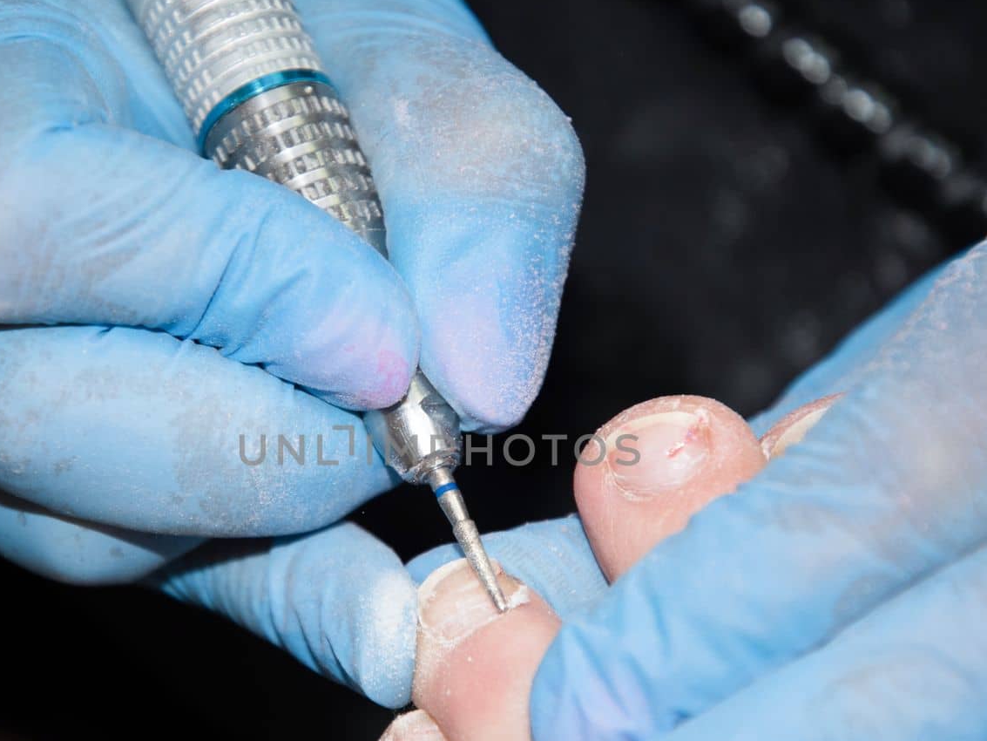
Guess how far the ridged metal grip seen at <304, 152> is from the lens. 18.9 cm
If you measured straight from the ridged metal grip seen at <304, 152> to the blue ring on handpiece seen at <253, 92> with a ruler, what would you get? 1.0 cm
